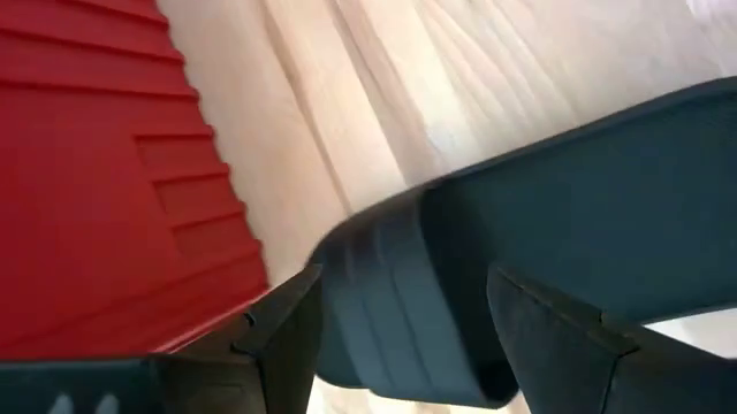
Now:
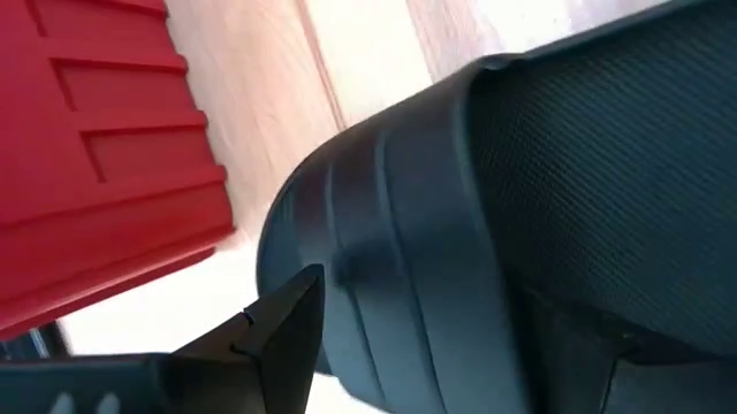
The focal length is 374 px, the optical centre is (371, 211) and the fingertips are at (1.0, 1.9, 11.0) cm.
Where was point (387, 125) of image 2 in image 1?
[378, 219]
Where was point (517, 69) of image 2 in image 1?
[449, 183]
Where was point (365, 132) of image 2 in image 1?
[365, 223]
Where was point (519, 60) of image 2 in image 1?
[449, 179]
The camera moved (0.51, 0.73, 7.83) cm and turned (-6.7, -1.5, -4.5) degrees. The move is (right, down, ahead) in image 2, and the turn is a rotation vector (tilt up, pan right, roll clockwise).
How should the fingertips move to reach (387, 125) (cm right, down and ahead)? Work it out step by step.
In image 1: (378, 219)
Lens distortion: small
Corrected for the turn = (378, 219) rotated by (6.7, 1.5, 4.5) degrees = (389, 176)
Shift in y = 176 - 125 = 51 px
Pixels from centre = 176 - 211 = -35 px
Depth = (focal length × move down - pixels from centre × move ahead) / shift = (374 × 0.73 - (-35) × 7.83) / 51 = (273.02 - (-274.05)) / 51 = 547.07 / 51 = 10.7 cm
Right of the camera = (x - centre x) × depth / focal length = (387 - 371) × 10.7 / 374 = 0.5 cm
Down from the camera = (y - centre y) × depth / focal length = (125 - 211) × 10.7 / 374 = -2.5 cm
Offset = (right, down, depth) - fingertips = (0.5, -2.5, 10.7) - (1.0, 1.9, 11.0) = (-0.5, -4.4, -0.3) cm
Would closing now pinch that exact spot? no
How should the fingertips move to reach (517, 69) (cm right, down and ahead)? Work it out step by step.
In image 1: (449, 183)
Lens distortion: small
Corrected for the turn = (449, 183) rotated by (6.7, 1.5, 4.5) degrees = (464, 145)
Shift in y = 145 - 69 = 76 px
Pixels from centre = 145 - 211 = -66 px
Depth = (focal length × move down - pixels from centre × move ahead) / shift = (374 × 0.73 - (-66) × 7.83) / 76 = (273.02 - (-516.78)) / 76 = 789.8 / 76 = 10.4 cm
Right of the camera = (x - centre x) × depth / focal length = (517 - 371) × 10.4 / 374 = 4.1 cm
Down from the camera = (y - centre y) × depth / focal length = (69 - 211) × 10.4 / 374 = -3.9 cm
Offset = (right, down, depth) - fingertips = (4.1, -3.9, 10.4) - (1.0, 1.9, 11.0) = (3.1, -5.8, -0.6) cm
Would closing now pinch that exact spot? no
